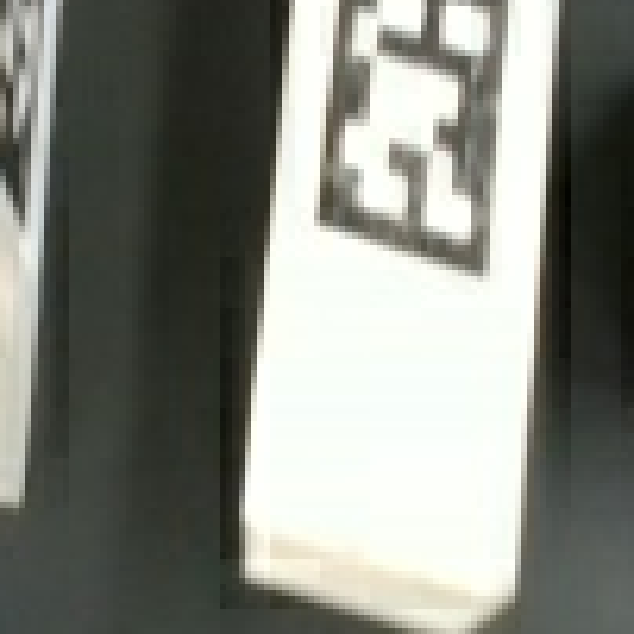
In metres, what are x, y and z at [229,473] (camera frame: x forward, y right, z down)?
(0.137, -0.012, 0.012)

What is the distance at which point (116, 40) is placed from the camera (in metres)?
0.15

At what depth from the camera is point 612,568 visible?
5.46 inches

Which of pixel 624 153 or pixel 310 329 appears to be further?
pixel 624 153

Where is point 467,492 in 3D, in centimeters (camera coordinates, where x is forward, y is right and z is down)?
(10.8, 1.6, 1.1)

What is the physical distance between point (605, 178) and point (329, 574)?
2.25 inches

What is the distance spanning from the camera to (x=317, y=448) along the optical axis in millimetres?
107

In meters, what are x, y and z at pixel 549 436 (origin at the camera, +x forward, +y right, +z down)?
(0.141, 0.033, 0.010)

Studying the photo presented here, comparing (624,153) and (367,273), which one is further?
(624,153)

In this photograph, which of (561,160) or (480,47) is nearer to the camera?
(480,47)

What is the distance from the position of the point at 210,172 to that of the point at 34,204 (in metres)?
0.03

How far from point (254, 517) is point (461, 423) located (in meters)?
0.02

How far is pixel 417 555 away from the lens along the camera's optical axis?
10.6cm

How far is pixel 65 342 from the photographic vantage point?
0.454ft

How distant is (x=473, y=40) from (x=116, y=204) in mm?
54

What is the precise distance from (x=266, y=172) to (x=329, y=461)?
0.142 ft

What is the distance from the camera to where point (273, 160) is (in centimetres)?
14.4

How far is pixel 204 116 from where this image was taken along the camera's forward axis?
5.70 inches

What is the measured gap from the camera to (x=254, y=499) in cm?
10.6

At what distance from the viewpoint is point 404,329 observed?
4.33 inches
